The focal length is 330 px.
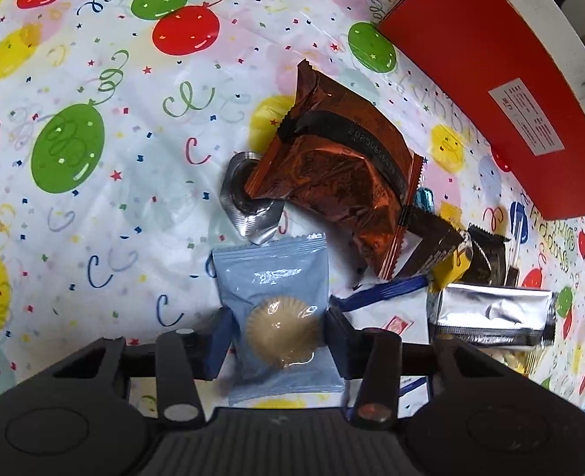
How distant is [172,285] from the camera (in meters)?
0.159

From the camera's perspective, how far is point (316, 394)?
174 mm

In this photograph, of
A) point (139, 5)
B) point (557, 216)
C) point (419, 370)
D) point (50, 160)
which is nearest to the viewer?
point (419, 370)

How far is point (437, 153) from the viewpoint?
233 mm

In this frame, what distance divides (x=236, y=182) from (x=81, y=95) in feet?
0.349

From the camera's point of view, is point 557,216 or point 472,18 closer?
point 472,18

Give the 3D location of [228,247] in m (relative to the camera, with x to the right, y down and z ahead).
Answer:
(-0.034, 0.005, 0.171)

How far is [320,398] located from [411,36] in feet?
0.882

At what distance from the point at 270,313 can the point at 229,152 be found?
0.293ft

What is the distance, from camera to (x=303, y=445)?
0.051 m

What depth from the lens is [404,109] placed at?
0.225 metres

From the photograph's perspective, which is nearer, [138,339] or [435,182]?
[138,339]

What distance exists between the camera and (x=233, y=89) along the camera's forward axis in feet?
0.590

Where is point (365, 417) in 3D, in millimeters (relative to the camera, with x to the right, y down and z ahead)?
(15, 37, 59)

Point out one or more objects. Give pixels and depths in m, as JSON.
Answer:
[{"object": "copper foil pack", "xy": [335, 171], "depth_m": 0.148}, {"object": "pale blue sachet", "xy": [272, 292], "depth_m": 0.160}]

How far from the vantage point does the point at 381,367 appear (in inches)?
3.17

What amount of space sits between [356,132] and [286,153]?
3.5cm

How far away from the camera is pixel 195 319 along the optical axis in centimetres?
16.2
